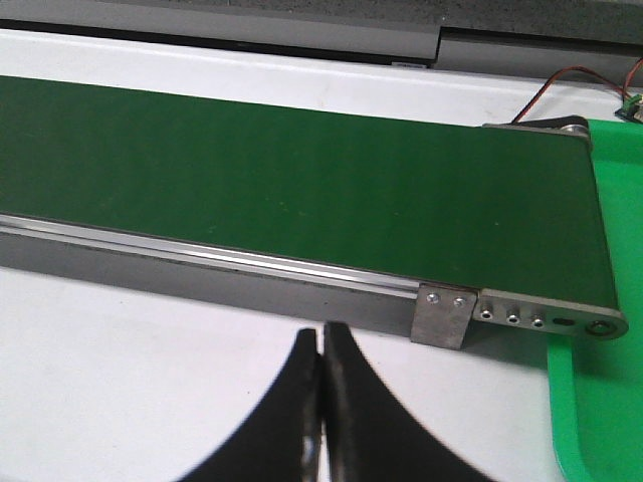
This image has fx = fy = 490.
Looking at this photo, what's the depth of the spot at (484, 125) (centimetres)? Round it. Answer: 36 cm
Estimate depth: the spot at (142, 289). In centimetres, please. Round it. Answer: 38 cm
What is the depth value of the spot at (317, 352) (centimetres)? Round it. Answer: 10 cm
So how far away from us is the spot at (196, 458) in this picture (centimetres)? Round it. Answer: 30 cm
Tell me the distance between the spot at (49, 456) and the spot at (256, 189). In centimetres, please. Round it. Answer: 21 cm
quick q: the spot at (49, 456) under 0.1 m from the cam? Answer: no
